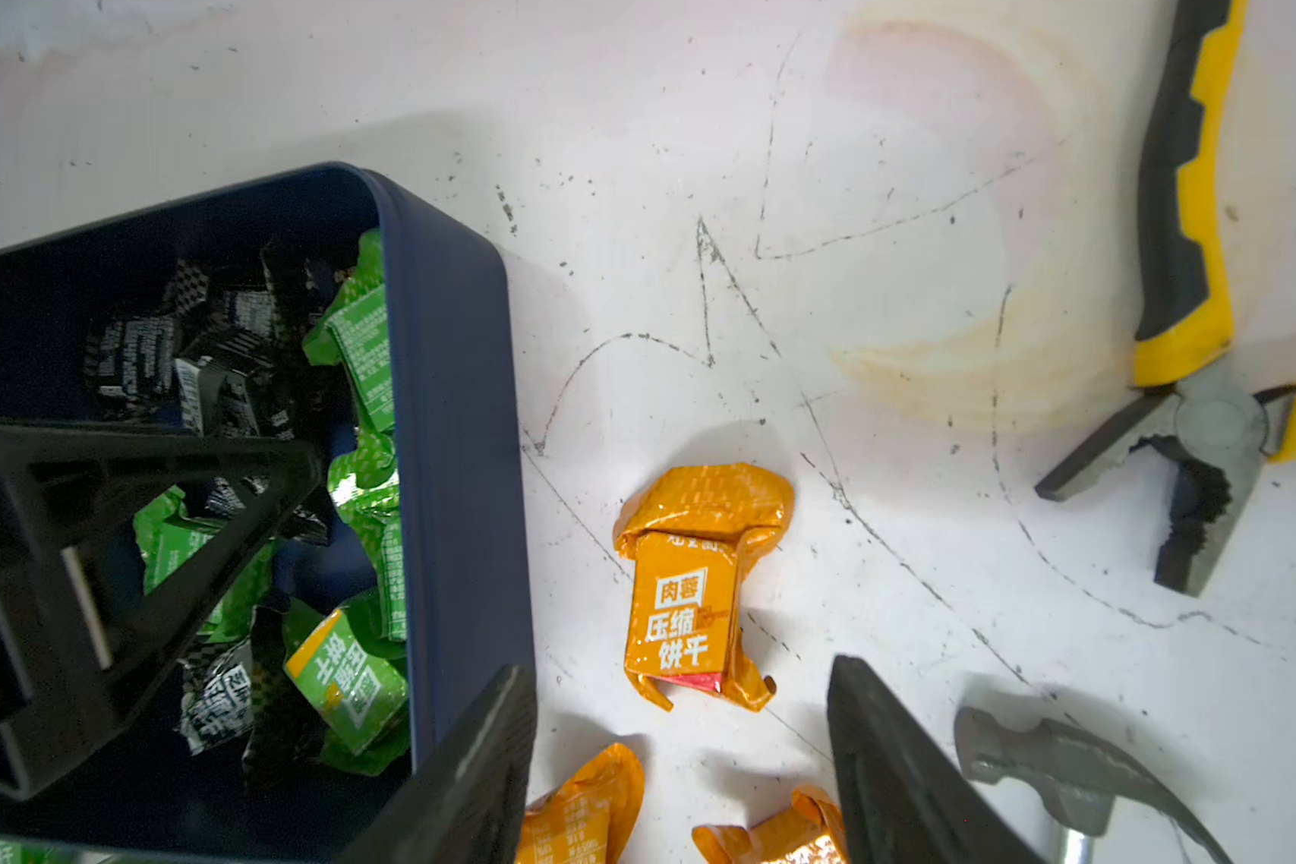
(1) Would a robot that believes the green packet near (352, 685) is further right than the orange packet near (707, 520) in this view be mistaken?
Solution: yes
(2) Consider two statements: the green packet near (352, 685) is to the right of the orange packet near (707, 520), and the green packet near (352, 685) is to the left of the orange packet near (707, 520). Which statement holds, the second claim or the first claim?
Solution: the second claim
